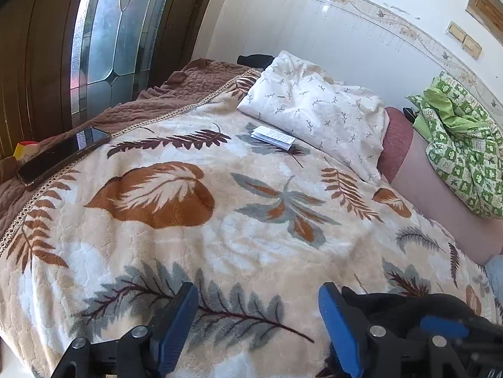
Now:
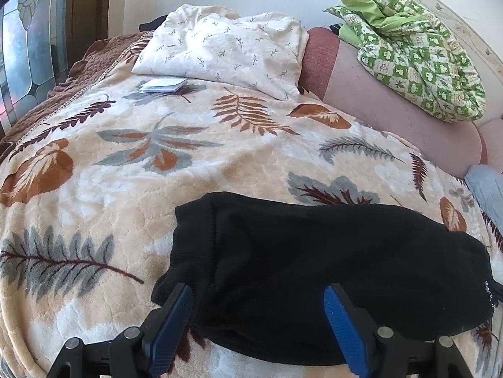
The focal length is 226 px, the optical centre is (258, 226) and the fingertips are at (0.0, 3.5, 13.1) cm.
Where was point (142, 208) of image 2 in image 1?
[308, 277]
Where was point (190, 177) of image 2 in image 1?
[335, 255]
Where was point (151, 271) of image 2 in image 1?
[319, 332]
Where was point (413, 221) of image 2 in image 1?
[457, 307]
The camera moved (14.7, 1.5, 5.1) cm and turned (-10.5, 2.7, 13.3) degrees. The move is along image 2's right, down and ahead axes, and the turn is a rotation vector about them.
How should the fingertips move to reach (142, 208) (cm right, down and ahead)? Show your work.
In image 1: (308, 277)
Lens distortion: too large to triangulate
Depth ≈ 17.9 cm
Right of the camera ≈ -10.3 cm
Down from the camera ≈ -1.6 cm
Offset = (right, down, depth) − fingertips = (-10.3, -1.6, 17.9) − (0.0, 3.5, 13.1) = (-10.3, -5.1, 4.8) cm
Is that point where the fingertips would close? no
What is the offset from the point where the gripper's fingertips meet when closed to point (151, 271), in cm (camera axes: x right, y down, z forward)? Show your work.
In image 1: (319, 332)
Lens distortion: too large to triangulate
Depth ≈ 15.7 cm
Right of the camera ≈ -8.3 cm
Down from the camera ≈ 3.4 cm
Offset = (right, down, depth) − fingertips = (-8.3, 3.4, 15.7) − (0.0, 3.5, 13.1) = (-8.3, -0.1, 2.6) cm
Is that point where the fingertips would close? no
